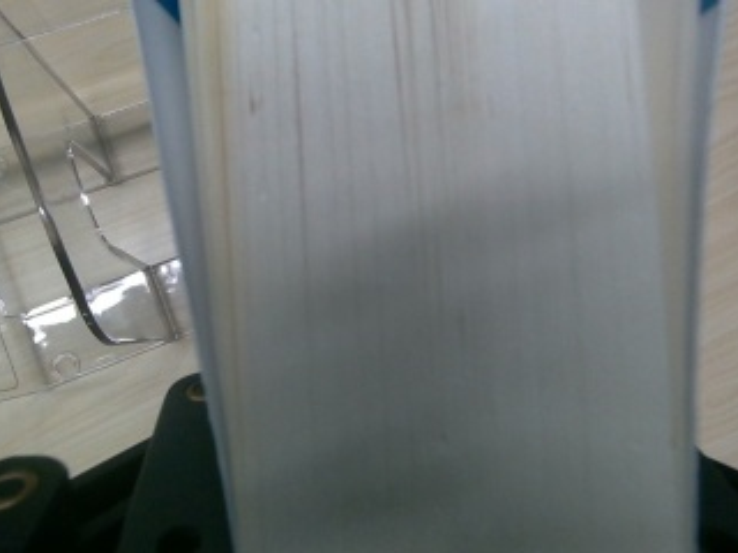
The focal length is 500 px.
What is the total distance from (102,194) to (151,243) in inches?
1.60

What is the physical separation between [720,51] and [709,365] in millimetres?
219

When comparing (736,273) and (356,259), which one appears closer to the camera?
(356,259)

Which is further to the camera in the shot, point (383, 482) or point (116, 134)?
point (116, 134)

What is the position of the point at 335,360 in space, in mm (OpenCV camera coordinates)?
(-4, 10, 58)

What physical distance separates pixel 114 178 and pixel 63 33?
96 millimetres

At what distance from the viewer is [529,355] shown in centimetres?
6.0

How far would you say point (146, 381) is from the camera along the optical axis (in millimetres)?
279

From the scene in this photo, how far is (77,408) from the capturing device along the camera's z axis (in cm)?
27.1

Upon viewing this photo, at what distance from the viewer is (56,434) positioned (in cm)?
26.8

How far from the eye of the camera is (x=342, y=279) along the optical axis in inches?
2.25

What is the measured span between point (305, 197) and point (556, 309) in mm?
32

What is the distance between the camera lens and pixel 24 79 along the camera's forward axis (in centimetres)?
18.5

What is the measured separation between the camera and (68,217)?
179mm

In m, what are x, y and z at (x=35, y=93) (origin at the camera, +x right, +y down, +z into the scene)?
(-0.136, -0.075, 0.193)

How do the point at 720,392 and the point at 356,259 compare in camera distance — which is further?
the point at 720,392

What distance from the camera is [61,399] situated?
10.62 inches

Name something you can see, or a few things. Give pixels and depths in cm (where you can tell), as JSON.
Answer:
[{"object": "book", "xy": [441, 277], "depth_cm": 5.8}, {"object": "clear plastic stand", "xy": [38, 231]}]
